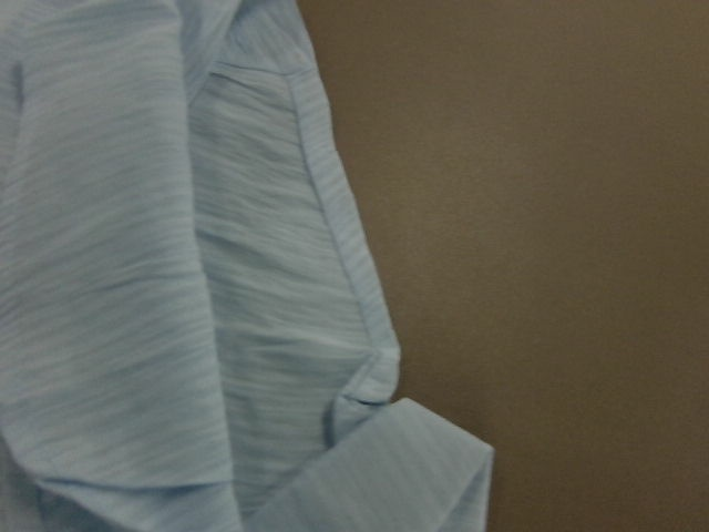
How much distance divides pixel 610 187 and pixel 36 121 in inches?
10.35

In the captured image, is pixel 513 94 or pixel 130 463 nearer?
pixel 130 463

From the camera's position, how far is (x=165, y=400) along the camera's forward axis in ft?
0.56

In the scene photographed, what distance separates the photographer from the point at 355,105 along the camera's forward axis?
0.24 metres

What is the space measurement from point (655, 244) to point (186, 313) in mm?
221

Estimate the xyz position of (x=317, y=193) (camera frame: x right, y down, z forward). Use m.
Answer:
(-0.016, -0.030, 0.217)

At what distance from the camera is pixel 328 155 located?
226mm

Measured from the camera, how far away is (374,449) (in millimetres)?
180

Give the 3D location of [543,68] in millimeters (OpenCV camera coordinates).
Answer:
(104, -109, 283)

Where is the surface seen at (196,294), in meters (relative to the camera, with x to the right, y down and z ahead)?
(-0.059, 0.011, 0.188)

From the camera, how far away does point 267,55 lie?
238 millimetres

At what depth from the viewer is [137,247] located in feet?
0.62

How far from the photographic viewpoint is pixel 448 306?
0.21 metres

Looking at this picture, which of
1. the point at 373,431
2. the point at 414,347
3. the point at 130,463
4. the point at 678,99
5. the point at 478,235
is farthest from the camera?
the point at 678,99

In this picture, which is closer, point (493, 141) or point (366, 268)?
point (366, 268)

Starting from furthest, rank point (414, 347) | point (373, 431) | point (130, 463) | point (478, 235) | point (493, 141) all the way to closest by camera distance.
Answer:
1. point (493, 141)
2. point (478, 235)
3. point (414, 347)
4. point (373, 431)
5. point (130, 463)

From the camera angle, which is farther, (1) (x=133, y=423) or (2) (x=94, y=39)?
(2) (x=94, y=39)

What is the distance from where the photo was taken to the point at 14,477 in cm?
15.2

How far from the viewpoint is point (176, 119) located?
8.47 inches

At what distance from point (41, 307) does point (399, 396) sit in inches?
5.11

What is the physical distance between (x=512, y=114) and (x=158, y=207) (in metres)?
0.18

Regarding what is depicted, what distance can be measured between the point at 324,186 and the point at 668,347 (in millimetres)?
170

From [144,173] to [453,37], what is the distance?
0.18 m
